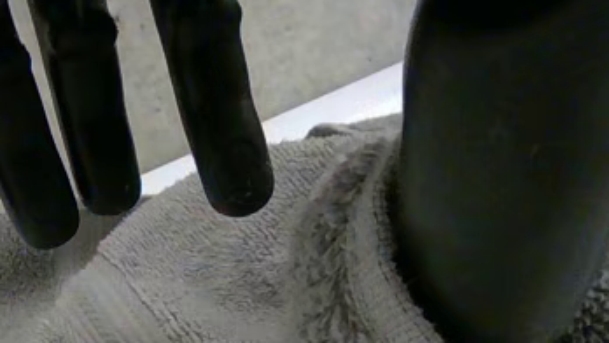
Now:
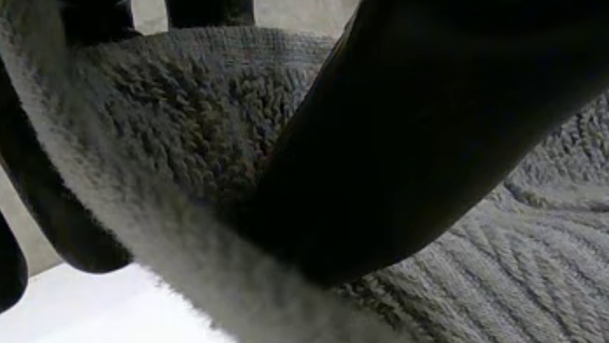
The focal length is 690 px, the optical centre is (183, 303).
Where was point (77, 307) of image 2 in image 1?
out of view
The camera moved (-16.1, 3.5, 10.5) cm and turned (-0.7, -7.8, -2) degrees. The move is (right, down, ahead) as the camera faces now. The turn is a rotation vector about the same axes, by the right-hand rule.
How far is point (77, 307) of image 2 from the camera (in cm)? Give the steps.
Match in image 1: out of view, so can't triangulate
Depth by eye ≈ 42.6 cm
